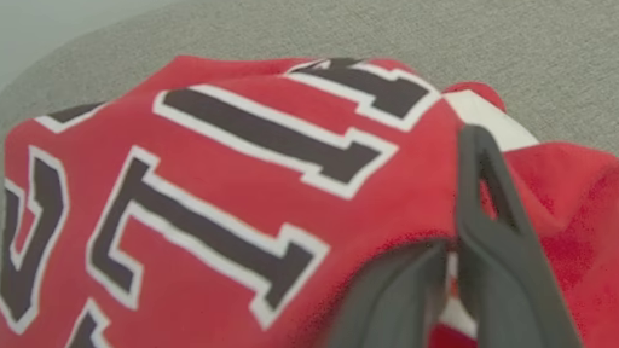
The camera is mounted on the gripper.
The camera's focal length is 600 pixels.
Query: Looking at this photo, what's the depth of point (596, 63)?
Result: 11.0 inches
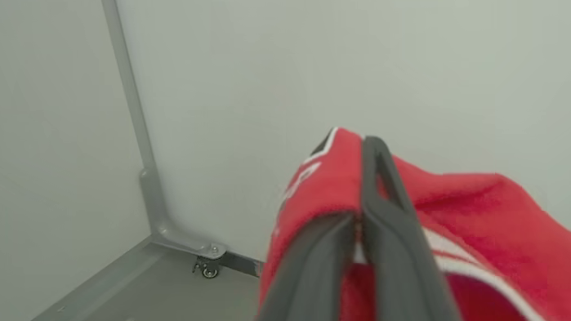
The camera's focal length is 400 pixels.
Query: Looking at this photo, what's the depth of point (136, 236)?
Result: 41.1 inches
